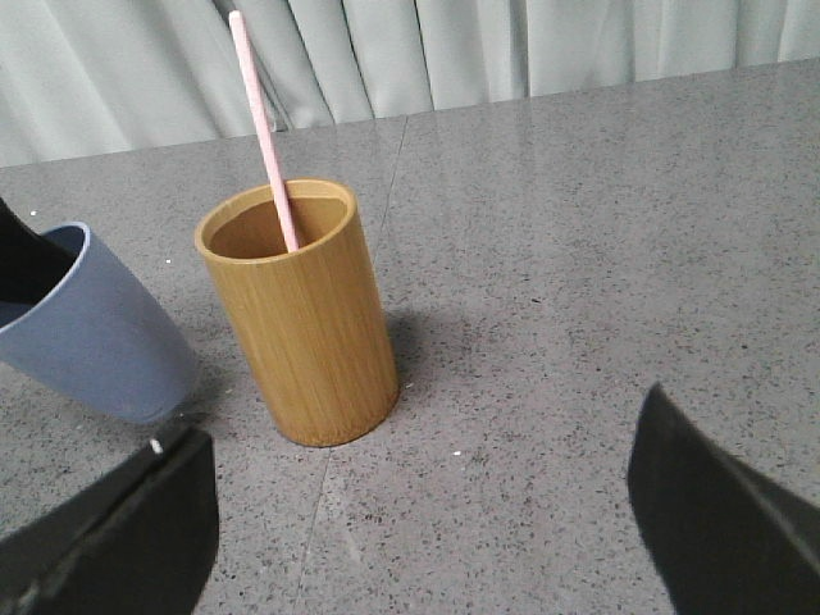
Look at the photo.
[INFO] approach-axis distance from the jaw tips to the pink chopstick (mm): 250
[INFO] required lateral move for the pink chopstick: left
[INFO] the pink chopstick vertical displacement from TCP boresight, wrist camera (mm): 86 up
